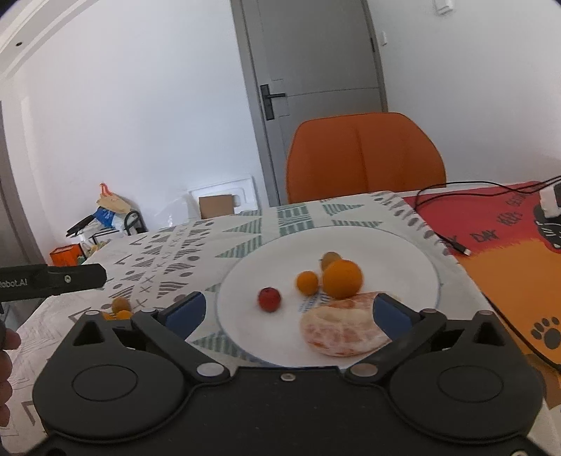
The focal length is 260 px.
which one is more distant the spot at (241, 91) or the spot at (200, 265)
Answer: My answer is the spot at (241, 91).
Tell me how far it is between the spot at (409, 266) and the spot at (399, 233). Measure in mm.
Answer: About 115 millimeters, straight-line.
Is the spot at (198, 46) nearer the camera than the spot at (399, 233) is? True or false?
Answer: False.
Is the spot at (409, 266) further away from the camera than the spot at (488, 186)? True or false?
Answer: False.
How far from the spot at (266, 18) is the spot at (200, 265)? Measure in mm.
Answer: Straight line: 1656 millimeters.
